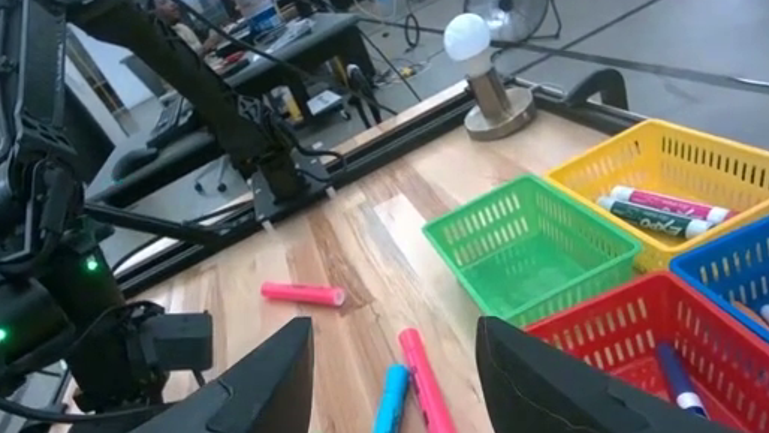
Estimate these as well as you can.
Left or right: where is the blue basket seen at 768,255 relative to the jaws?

right

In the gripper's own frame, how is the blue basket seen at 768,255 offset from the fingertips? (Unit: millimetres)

right: 249 millimeters; down: 53 millimeters; forward: 183 millimeters

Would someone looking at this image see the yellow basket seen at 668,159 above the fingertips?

yes

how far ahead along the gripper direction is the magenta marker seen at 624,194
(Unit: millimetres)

around 316 millimeters

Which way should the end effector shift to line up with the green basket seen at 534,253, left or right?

right

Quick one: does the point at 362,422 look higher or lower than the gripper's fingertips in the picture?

lower

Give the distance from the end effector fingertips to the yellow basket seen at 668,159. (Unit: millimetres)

around 426 millimeters

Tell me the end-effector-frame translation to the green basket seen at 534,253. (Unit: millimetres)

right: 159 millimeters; down: 104 millimeters; forward: 318 millimeters

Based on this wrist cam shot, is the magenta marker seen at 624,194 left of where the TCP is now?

no

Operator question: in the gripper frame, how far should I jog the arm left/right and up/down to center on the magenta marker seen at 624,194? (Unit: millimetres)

right: 229 millimeters; down: 47 millimeters

